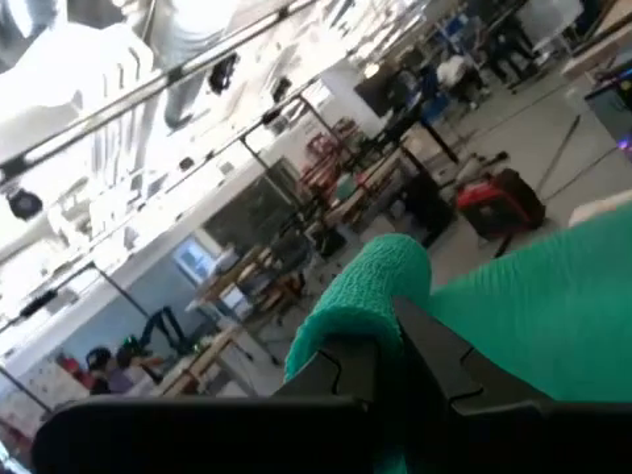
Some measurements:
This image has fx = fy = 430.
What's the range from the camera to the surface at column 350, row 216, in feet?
12.1 feet
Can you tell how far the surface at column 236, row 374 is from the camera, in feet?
10.3 feet
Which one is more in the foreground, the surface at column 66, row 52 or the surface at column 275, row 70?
The surface at column 66, row 52
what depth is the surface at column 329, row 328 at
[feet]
0.3 feet
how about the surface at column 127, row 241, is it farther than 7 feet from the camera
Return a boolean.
True
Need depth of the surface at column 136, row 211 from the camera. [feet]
15.5 feet
